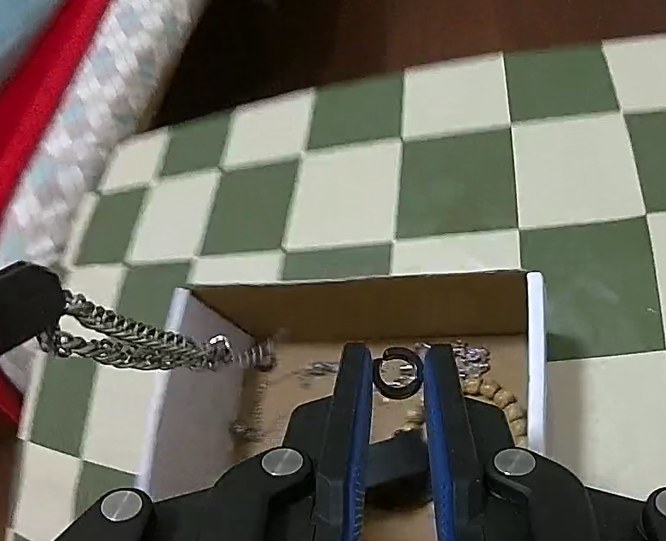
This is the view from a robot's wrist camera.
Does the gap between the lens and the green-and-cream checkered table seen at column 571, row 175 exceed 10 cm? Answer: Yep.
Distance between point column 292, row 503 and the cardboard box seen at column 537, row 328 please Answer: 14.1 cm.
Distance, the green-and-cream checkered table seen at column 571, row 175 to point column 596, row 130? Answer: 3.9 cm.
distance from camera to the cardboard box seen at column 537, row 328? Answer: 19.1 cm.
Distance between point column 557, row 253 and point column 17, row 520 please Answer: 45.2 cm.
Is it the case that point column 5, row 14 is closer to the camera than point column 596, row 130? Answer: Nope.
